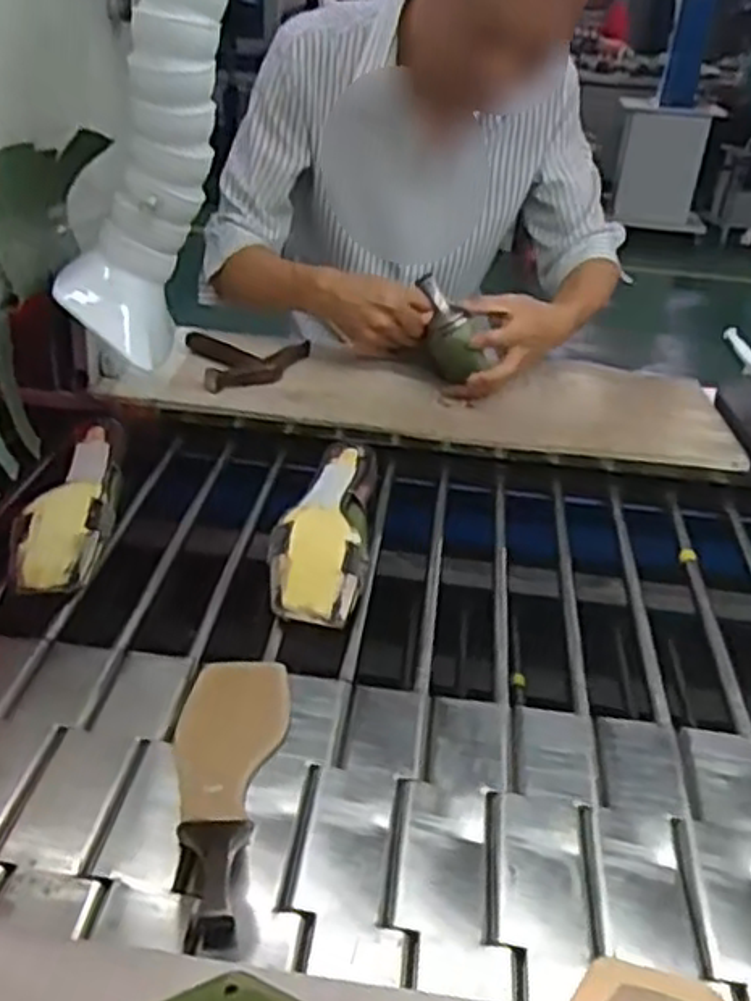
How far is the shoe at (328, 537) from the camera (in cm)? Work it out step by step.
Opposite edges: (332, 446), (315, 625)
True span parallel to the image plane ≈ 17.3 cm
Apparent span = √((332 - 315)² + (625 - 446)²) = 180 px
Focal length ≈ 950 px
Depth = focal length · true span / apparent span = 950 · 17.3 / 180 = 91.3 cm
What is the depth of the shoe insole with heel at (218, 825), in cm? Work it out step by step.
Opposite edges: (257, 660), (184, 952)
True span parallel to the image plane ≈ 20.9 cm
Apparent span = √((257 - 184)² + (952 - 660)²) = 301 px
Depth = focal length · true span / apparent span = 950 · 20.9 / 301 = 66.0 cm
